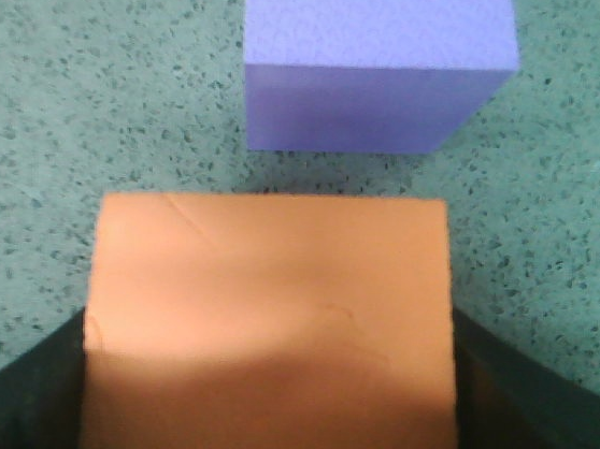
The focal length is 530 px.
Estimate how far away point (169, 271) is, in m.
0.091
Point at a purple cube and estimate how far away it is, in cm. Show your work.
Pixel: (369, 59)
Edges: (245, 60), (518, 60)
Size in pixels = 518 - 245 = 273 px
True size ≈ 5.9 cm
Depth = focal length · true size / size in pixels = 530 · 5.9 / 273 = 11.5 cm
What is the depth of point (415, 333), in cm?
8.9
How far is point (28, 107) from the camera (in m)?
0.178
